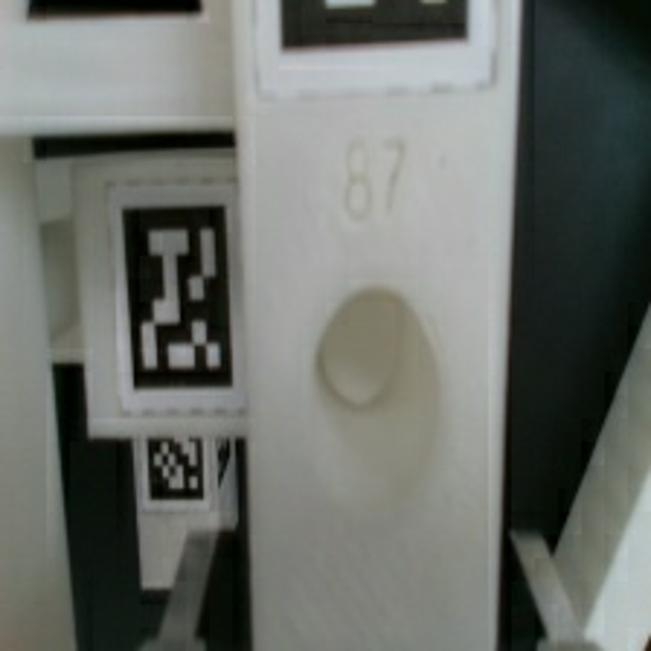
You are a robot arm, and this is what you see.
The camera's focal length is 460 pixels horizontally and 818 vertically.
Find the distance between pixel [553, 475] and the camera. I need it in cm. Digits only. 18.8
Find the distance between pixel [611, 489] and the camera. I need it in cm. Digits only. 16.7
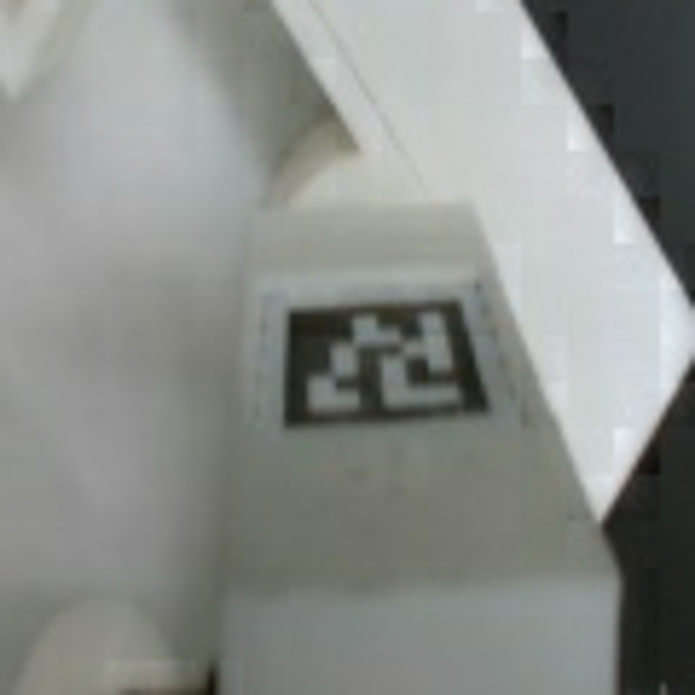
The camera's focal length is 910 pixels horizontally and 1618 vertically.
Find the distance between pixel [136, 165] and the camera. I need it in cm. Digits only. 15.8
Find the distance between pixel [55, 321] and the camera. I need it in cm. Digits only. 16.1
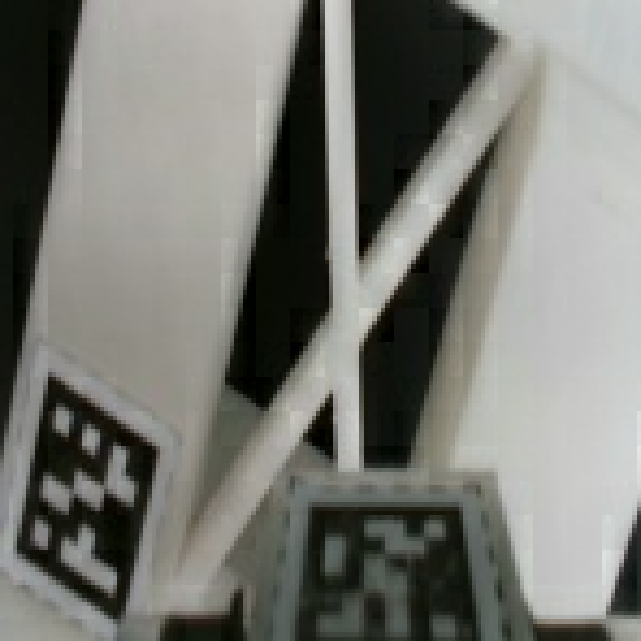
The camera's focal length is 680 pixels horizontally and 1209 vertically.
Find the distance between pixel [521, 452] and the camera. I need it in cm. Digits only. 12.1
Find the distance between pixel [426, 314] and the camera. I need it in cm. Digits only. 21.1
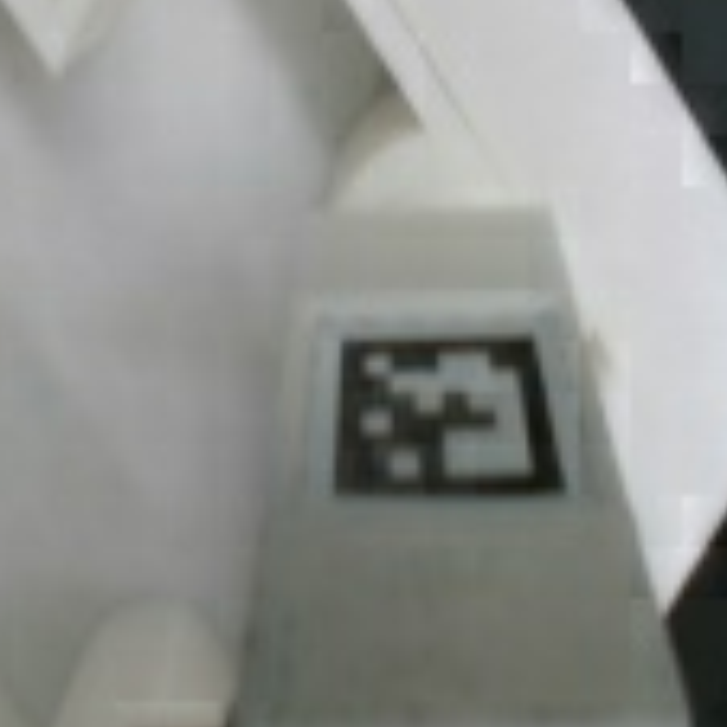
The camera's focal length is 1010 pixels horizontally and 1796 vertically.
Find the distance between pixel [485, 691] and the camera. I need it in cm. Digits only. 6.9
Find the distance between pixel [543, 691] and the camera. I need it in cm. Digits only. 6.9
